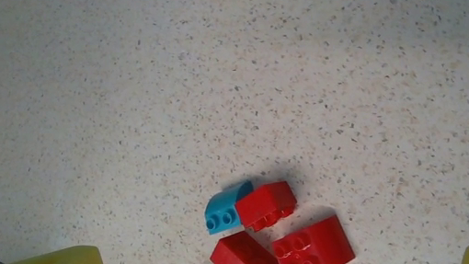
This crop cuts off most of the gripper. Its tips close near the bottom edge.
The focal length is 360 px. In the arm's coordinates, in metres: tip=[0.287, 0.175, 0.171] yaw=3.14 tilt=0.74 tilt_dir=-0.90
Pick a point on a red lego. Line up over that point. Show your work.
Red lego: at (314, 250)
Where the gripper would land: (402, 202)
Offset right in the image ≈ -0.055 m
Offset up in the image ≈ -0.032 m
Image right, in the arm's axes = (cos(yaw), sin(yaw)) = (cos(3.14), sin(3.14)) = (-1.000, 0.002)
Image up, in the arm's axes = (-sin(yaw), cos(yaw)) = (-0.002, -1.000)
Move = offset right × image right + offset up × image up = -0.055 × (-1.000, 0.002) + (-0.032) × (-0.002, -1.000) = (0.055, 0.032) m
Target = tip + move = (0.287, 0.175) + (0.055, 0.032) = (0.342, 0.207) m
Length of the move = √(0.055² + 0.032²) = 0.064 m
Lined up before the move (within 0.02 m)? 0.064 ≥ 0.02, so no
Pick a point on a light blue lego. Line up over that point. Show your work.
Light blue lego: at (222, 217)
Where the gripper would land: (402, 202)
Offset right in the image ≈ -0.122 m
Offset up in the image ≈ -0.013 m
Image right, in the arm's axes = (cos(yaw), sin(yaw)) = (cos(3.14), sin(3.14)) = (-1.000, 0.002)
Image up, in the arm's axes = (-sin(yaw), cos(yaw)) = (-0.002, -1.000)
Move = offset right × image right + offset up × image up = -0.122 × (-1.000, 0.002) + (-0.013) × (-0.002, -1.000) = (0.122, 0.013) m
Target = tip + move = (0.287, 0.175) + (0.122, 0.013) = (0.409, 0.188) m
Length of the move = √(0.122² + 0.013²) = 0.123 m
Lined up before the move (within 0.02 m)? 0.123 ≥ 0.02, so no
